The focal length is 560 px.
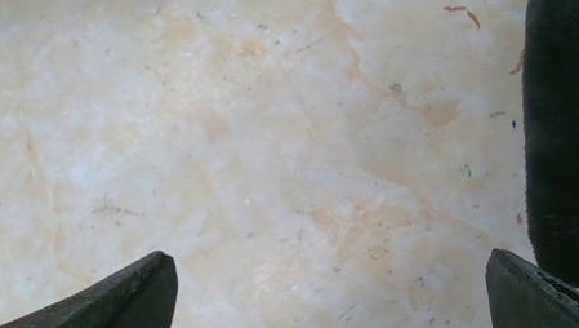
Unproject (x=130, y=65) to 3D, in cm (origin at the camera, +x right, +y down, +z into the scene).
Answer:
(-9.2, -5.7, 34.1)

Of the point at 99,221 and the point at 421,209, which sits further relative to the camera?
the point at 99,221

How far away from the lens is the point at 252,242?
30.1 centimetres

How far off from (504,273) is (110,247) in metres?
0.24

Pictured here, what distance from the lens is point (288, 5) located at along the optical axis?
0.32 m

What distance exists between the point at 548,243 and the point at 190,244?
0.19m

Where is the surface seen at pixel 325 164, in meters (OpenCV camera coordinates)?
(0.020, 0.001, 0.299)

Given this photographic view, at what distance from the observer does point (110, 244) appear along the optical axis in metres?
0.32

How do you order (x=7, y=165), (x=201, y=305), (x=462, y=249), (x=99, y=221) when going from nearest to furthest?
(x=462, y=249)
(x=201, y=305)
(x=99, y=221)
(x=7, y=165)

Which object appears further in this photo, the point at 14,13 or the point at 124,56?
the point at 14,13

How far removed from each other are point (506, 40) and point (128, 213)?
22.7 cm

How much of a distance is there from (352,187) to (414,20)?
0.10 meters

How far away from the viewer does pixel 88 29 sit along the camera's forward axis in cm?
35.3

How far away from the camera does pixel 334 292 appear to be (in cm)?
28.5

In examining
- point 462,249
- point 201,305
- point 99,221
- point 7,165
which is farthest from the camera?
point 7,165

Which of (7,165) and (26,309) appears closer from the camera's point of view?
(26,309)

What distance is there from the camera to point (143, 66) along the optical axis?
338 millimetres

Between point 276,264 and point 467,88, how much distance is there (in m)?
0.14

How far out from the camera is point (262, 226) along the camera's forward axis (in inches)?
11.86

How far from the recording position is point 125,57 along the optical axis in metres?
0.34

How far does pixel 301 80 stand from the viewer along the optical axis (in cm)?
31.2

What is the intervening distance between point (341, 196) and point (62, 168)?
16.5 centimetres

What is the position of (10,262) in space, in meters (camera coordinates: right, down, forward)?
(-0.159, 0.057, 0.334)
